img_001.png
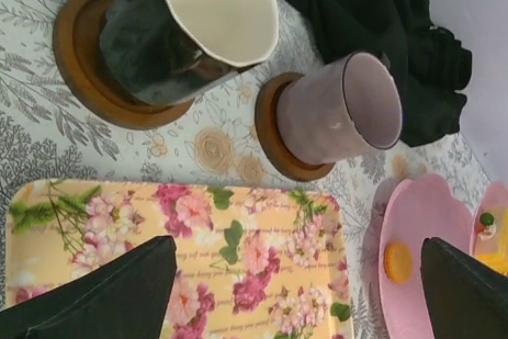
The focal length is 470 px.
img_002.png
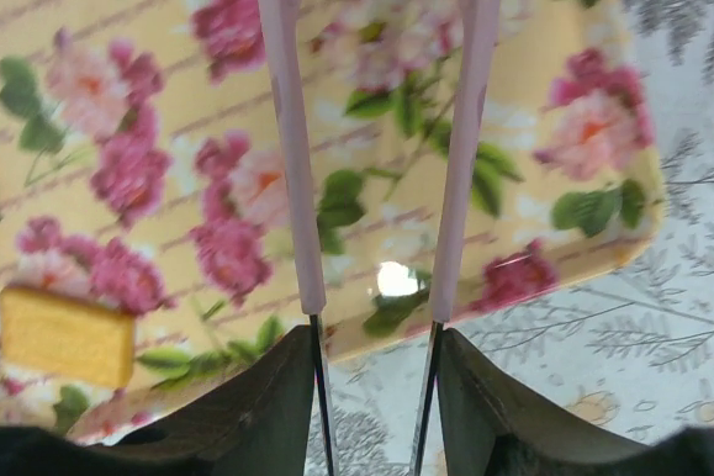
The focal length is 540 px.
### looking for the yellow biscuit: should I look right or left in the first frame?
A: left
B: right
B

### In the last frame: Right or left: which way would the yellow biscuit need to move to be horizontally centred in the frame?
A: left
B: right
B

